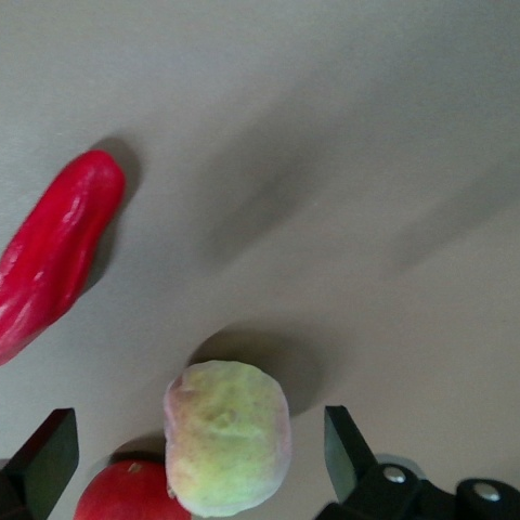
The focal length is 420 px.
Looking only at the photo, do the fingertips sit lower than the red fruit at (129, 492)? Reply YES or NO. NO
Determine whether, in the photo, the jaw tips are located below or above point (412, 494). above
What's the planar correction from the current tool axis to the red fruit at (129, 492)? left 5.0 centimetres / down 9.3 centimetres
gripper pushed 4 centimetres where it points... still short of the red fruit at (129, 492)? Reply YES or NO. YES
